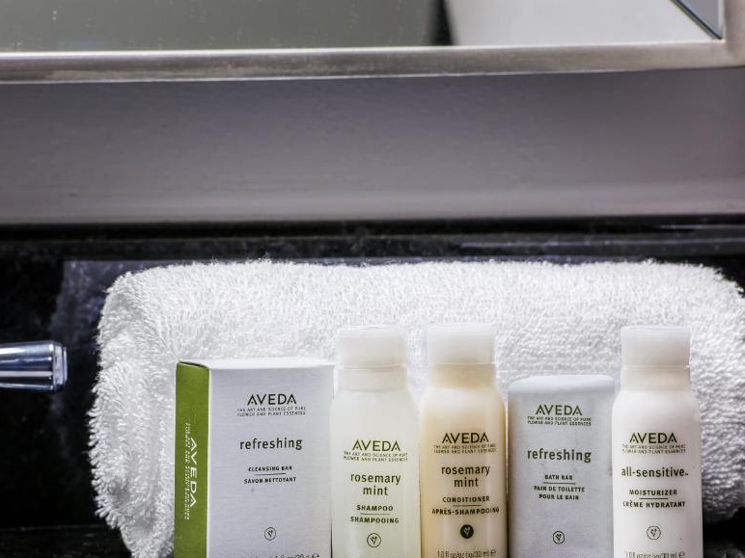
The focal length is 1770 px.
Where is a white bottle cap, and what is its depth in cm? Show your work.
Pixel: (460, 344)
Edges: (427, 345), (494, 343)
Apparent size = √((494 − 427)² + (345 − 343)²) = 67 px
Real size ≈ 2.2 cm
Depth = focal length × real size ÷ apparent size = 1770 × 2.2 ÷ 67 = 58.1 cm
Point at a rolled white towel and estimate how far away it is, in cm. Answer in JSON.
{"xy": [411, 300], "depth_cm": 62.4}
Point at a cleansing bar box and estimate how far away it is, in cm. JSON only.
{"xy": [251, 470], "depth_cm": 57.2}
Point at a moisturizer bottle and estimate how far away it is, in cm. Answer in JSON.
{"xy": [656, 461], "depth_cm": 56.0}
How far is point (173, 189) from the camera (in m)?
0.69
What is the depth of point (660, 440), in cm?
55.9
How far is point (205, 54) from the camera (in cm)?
66.7
